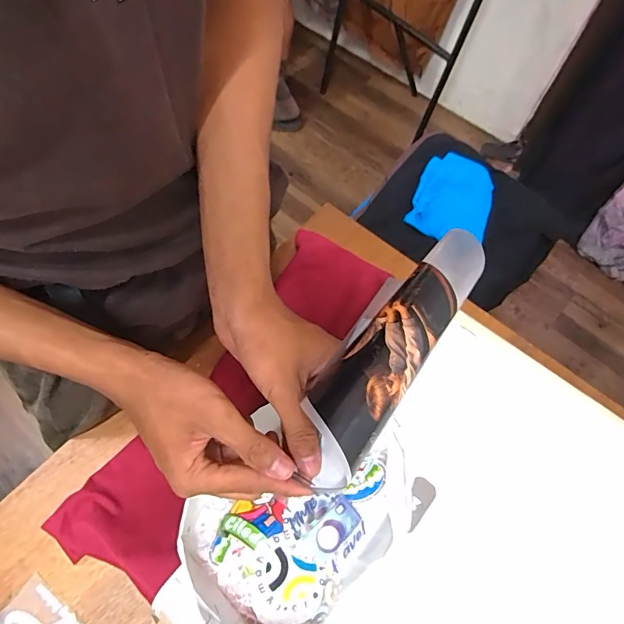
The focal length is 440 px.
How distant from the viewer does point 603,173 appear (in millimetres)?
1588

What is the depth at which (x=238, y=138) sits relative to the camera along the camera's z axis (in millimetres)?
324

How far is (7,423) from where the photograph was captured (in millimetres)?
1318

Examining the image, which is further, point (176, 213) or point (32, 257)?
point (176, 213)

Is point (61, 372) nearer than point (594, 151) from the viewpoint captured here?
Yes

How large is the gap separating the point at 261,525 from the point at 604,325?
1.66 m

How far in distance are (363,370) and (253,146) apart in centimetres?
18.1

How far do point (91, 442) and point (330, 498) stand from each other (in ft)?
1.16

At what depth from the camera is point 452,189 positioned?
102.4cm

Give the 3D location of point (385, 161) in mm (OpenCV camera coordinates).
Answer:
(310, -634, 1870)

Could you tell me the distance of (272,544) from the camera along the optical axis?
1.173 feet

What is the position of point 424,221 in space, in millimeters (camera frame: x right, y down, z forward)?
(251, -201, 990)

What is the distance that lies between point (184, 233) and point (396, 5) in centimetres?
181.7

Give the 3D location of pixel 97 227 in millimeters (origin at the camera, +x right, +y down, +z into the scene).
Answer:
(-150, -59, 312)

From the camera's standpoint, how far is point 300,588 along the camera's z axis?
0.35m

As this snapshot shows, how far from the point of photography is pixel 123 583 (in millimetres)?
502

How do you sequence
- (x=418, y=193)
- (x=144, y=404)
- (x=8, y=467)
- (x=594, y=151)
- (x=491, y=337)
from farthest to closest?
(x=594, y=151) > (x=8, y=467) > (x=418, y=193) > (x=491, y=337) > (x=144, y=404)

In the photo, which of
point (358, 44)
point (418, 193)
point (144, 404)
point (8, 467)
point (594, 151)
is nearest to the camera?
point (144, 404)

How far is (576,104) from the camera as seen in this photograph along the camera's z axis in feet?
5.21

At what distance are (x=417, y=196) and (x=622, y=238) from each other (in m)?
1.21

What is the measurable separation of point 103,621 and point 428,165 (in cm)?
102.7

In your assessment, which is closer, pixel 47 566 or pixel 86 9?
pixel 86 9

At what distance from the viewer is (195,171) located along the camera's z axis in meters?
0.35
